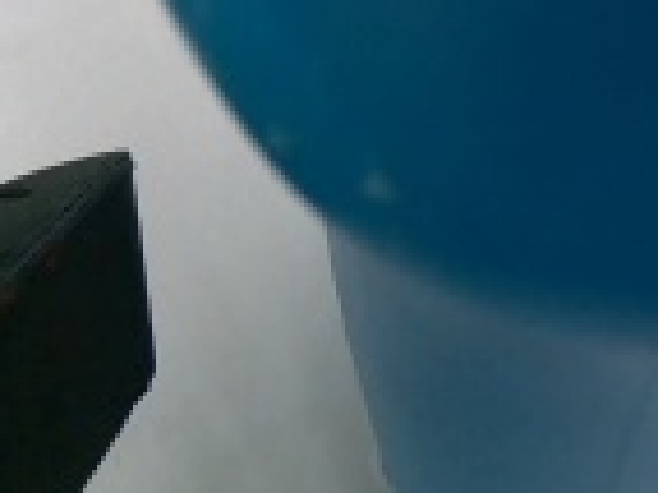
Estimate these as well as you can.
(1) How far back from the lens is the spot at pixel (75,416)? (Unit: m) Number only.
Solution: 0.088
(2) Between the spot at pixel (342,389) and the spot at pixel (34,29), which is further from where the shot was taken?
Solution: spot at pixel (34,29)
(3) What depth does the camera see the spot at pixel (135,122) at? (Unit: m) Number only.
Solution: 0.204
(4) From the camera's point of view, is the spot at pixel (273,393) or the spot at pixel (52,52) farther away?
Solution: spot at pixel (52,52)
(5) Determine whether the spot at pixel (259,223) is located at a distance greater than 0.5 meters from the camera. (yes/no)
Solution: No.
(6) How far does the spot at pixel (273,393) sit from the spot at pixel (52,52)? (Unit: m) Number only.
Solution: 0.087
